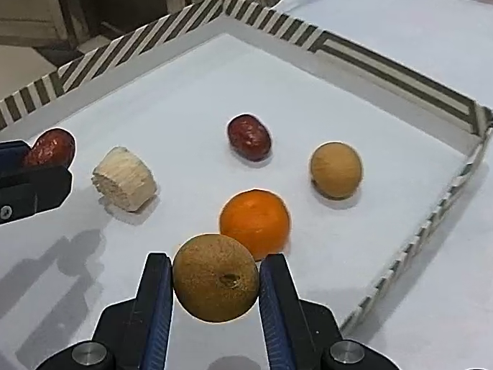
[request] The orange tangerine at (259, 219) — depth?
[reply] Approximately 186 mm.
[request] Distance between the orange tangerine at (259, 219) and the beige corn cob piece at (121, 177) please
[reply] That's roughly 68 mm.
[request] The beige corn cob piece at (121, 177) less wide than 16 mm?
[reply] No.
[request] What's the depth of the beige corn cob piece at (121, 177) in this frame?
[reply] 208 mm, roughly.
